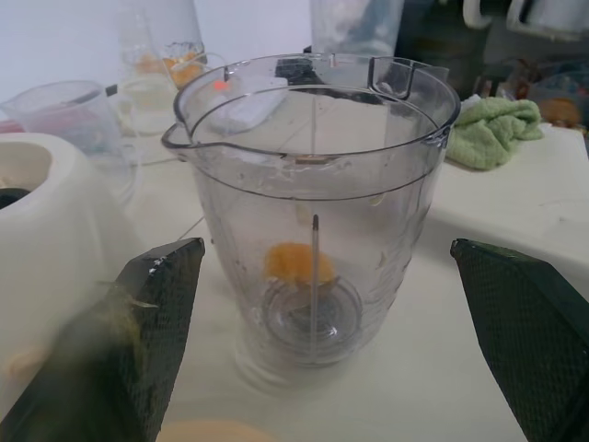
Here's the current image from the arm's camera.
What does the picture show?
A clear plastic container with a pouring lip stands on a white surface between two dark gripper fingers, with other containers and a green cloth around it.

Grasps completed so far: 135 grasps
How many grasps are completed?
135 grasps have been completed so far.

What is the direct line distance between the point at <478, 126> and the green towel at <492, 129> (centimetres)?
1.8 cm.

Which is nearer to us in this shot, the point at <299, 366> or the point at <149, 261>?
The point at <149, 261>.

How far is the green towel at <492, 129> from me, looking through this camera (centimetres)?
44.8 cm.

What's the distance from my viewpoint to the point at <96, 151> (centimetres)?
39.6 cm.

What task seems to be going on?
The gripper seems to be reaching for a clear plastic container, perhaps to pick it up.

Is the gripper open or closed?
It's open.

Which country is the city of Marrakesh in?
Marrakesh is in Morocco.

